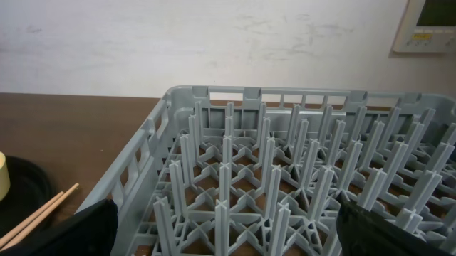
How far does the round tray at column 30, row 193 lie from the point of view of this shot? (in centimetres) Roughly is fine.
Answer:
Around 32 centimeters.
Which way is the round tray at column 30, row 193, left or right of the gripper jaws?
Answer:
The answer is left.
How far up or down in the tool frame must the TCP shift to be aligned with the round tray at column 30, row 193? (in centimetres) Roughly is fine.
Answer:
The gripper should go 15 centimeters down.
